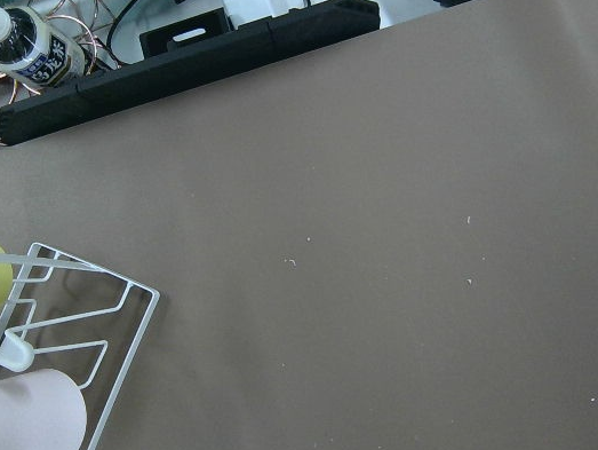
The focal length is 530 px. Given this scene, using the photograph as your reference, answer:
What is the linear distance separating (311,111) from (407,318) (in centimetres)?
21.2

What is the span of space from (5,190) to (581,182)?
54.6cm

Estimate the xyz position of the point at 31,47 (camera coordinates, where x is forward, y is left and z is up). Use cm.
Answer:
(45.8, 23.1, 15.3)

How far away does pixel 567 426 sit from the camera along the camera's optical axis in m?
0.447

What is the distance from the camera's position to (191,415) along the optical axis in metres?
0.479

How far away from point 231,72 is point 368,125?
14.4 centimetres

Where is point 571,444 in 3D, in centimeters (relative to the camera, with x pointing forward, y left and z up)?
(44.5, -22.7, -18.3)

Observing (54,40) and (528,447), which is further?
(54,40)

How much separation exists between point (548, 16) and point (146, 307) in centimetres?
46.7

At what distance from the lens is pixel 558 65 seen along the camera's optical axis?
490 millimetres

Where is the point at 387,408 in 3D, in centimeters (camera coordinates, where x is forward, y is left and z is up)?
(46.4, -7.6, -15.8)

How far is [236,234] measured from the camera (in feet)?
1.634

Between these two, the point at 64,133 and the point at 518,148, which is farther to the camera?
the point at 64,133

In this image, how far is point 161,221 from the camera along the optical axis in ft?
1.663

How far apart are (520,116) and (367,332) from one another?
24.4cm

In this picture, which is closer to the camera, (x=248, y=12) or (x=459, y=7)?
(x=459, y=7)

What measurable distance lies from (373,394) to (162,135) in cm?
31.1

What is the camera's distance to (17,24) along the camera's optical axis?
1.466ft

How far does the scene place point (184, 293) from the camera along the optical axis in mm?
495

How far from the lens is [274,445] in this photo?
1.537 feet

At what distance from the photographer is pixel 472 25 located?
0.503 metres

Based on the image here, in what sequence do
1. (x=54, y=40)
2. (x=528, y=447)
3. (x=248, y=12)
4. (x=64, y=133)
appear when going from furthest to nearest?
(x=248, y=12) > (x=64, y=133) > (x=54, y=40) > (x=528, y=447)

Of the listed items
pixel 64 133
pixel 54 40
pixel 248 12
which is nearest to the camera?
pixel 54 40
